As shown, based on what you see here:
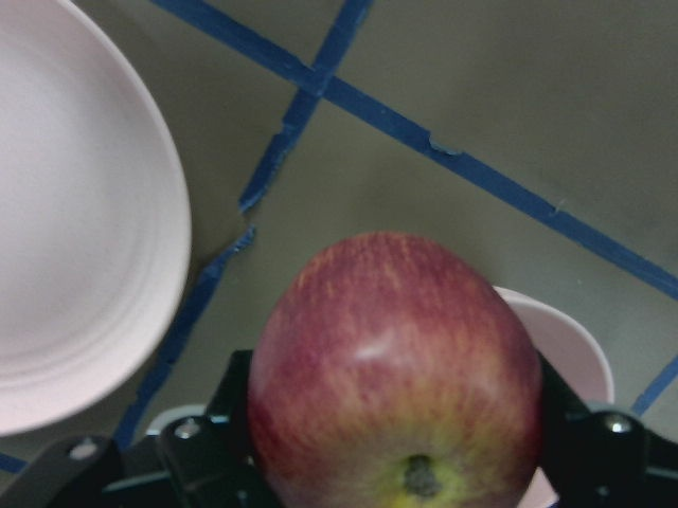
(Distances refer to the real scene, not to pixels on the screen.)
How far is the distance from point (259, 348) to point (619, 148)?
0.19m

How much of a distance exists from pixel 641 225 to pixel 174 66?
0.22 m

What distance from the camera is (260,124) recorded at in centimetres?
20.5

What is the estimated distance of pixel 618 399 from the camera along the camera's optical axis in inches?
10.67

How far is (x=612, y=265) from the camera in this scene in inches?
9.59

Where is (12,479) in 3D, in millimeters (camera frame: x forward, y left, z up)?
(249, 170, -116)

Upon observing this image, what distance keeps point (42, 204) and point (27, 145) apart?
0.079 feet

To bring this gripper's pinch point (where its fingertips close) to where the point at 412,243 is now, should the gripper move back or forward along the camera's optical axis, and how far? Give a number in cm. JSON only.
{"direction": "back", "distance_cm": 2.5}

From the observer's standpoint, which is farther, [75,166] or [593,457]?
[75,166]

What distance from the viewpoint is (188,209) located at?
0.614 feet

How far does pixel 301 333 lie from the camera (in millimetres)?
112

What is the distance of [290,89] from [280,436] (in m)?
0.14

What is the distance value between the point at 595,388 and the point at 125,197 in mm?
231

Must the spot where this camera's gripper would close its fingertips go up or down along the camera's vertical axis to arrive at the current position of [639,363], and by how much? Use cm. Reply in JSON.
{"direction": "down", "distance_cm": 2.1}

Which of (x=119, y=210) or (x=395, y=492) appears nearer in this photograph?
(x=395, y=492)

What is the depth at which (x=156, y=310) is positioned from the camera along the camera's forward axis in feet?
0.67

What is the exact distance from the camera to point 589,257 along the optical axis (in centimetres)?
24.1

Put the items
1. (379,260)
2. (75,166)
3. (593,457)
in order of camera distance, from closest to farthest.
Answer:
(593,457) → (379,260) → (75,166)

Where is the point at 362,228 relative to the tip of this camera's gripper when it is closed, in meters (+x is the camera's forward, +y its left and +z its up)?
(0.065, 0.005, 0.050)

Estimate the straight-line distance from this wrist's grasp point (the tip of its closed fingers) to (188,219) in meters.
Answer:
0.09

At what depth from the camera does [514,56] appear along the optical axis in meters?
0.21

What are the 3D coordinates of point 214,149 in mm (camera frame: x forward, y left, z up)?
(207, 55, 43)

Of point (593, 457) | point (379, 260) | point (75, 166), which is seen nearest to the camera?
point (593, 457)

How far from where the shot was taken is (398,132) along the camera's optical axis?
0.697 feet

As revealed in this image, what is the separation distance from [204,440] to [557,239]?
7.52 inches

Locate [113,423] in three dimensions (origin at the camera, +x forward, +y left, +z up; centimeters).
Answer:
(24.5, 11.6, -8.5)
